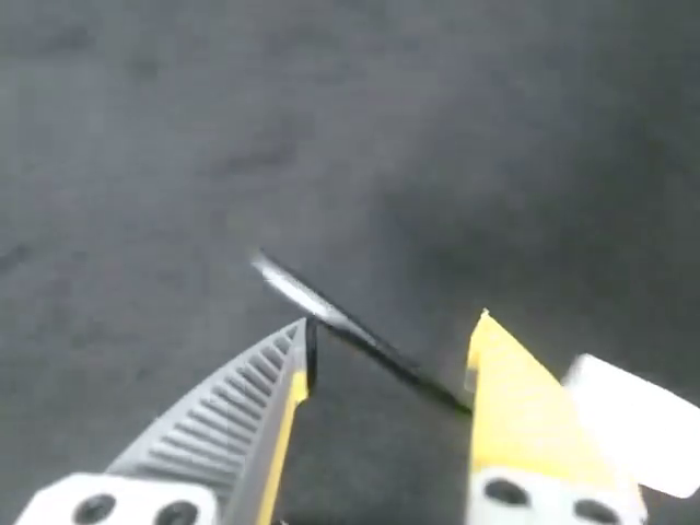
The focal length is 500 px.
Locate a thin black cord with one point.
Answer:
(372, 342)

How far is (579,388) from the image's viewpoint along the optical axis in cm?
18.6

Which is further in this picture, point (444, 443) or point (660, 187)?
point (444, 443)

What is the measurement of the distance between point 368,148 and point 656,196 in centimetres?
9.5

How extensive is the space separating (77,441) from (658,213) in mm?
226

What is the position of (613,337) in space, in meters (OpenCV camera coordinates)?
(0.099, 0.029, 0.180)

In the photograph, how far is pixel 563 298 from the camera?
0.572ft

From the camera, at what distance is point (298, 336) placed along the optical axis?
116 millimetres

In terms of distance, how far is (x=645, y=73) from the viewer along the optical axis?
149 mm

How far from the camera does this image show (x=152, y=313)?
0.174 m

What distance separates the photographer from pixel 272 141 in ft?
0.506

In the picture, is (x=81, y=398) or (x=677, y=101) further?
(x=81, y=398)

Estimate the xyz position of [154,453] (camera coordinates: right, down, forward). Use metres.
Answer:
(-0.030, 0.032, 0.082)

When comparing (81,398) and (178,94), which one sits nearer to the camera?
(178,94)

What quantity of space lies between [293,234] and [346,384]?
6.1 cm

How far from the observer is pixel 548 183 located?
0.524ft

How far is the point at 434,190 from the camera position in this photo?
16.0 cm

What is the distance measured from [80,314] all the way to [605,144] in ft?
0.599
